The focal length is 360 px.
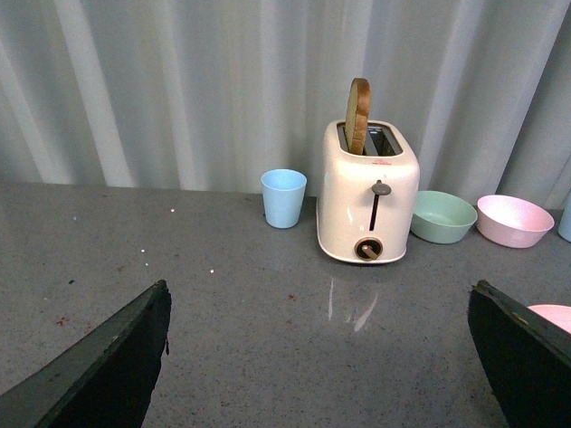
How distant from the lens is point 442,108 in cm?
63.4

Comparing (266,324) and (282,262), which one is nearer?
(266,324)

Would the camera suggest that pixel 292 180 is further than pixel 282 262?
Yes

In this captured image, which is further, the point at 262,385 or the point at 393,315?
the point at 393,315

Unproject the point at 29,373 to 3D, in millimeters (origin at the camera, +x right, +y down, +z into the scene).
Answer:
(-272, 169, 378)

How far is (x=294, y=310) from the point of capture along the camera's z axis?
0.47 metres

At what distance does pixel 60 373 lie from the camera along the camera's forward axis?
6.4cm

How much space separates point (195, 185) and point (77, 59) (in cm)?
29.2

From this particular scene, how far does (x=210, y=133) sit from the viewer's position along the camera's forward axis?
69.1 centimetres

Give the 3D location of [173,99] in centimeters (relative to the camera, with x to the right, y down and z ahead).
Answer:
(-19.7, -19.9, 63.3)

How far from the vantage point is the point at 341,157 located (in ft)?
1.62

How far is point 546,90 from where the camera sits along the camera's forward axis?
2.024ft

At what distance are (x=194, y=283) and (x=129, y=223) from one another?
20.7 centimetres

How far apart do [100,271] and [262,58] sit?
1.365 feet

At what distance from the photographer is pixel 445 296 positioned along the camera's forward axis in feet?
1.64

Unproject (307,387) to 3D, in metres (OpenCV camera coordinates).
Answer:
(0.023, 0.182, 0.374)

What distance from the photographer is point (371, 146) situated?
0.55 metres

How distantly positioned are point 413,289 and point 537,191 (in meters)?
0.39

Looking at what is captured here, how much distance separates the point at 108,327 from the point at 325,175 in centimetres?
46.6

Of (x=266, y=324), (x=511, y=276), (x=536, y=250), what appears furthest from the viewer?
(x=536, y=250)

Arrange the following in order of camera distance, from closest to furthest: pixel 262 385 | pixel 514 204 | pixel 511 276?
pixel 262 385 < pixel 511 276 < pixel 514 204

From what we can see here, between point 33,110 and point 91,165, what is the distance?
140mm

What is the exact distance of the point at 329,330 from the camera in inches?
17.31
